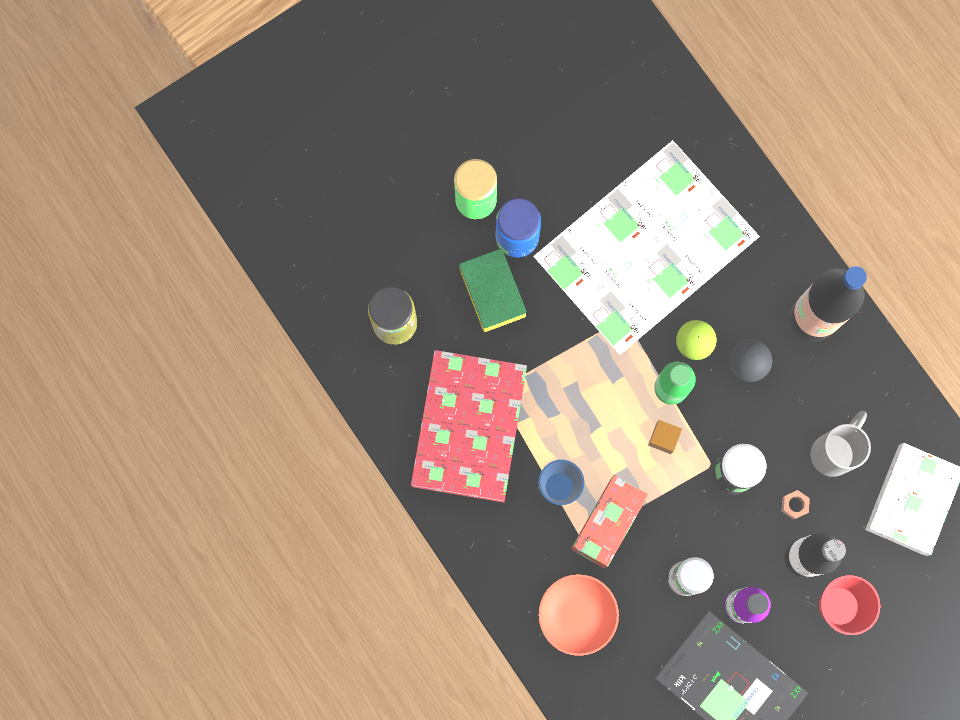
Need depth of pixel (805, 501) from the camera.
approximately 2.53 m
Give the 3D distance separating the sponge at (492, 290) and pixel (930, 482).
approximately 0.74 m
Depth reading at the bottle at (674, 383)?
approximately 2.46 m
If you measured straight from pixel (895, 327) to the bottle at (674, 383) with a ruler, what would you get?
approximately 1.00 m
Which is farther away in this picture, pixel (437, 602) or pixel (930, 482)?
pixel (437, 602)
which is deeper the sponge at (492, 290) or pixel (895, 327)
pixel (895, 327)
